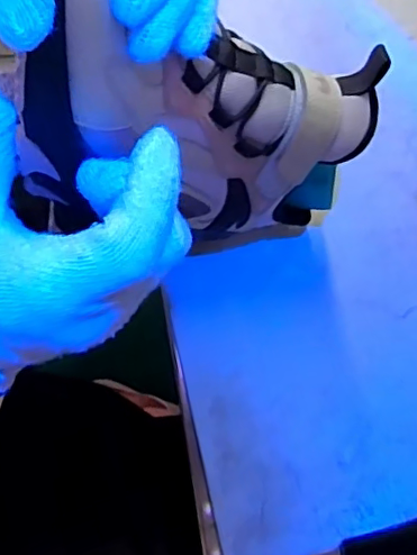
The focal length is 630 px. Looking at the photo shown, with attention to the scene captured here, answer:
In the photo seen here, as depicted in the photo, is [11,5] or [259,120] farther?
[259,120]

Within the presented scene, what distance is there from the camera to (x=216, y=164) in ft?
1.047

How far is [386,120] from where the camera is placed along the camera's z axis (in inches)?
17.83

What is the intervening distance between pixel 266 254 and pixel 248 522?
0.555 feet

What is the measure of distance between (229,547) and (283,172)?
0.227 m

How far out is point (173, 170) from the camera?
23.8 cm

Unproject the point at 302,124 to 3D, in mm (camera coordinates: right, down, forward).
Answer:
(47, -77, 311)

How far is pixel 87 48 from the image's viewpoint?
0.780 feet

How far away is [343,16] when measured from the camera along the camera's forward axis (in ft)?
1.546

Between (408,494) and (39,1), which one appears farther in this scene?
(408,494)

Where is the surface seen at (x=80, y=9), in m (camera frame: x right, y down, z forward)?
(-0.048, -0.100, 0.227)

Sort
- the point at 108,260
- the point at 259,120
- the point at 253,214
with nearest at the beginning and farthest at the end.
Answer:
the point at 108,260, the point at 259,120, the point at 253,214

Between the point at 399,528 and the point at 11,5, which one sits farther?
the point at 399,528

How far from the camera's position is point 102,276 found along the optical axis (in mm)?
236

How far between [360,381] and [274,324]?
0.216 feet

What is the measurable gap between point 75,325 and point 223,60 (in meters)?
0.139

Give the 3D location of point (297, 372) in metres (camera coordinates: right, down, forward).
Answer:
(0.058, 0.061, 0.415)

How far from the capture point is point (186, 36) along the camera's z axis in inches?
10.08

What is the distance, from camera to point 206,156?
313mm

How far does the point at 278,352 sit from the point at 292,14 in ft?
0.854

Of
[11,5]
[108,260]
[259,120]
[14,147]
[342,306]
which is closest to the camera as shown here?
[11,5]

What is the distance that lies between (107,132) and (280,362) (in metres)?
0.212

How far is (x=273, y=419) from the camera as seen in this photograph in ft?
1.330
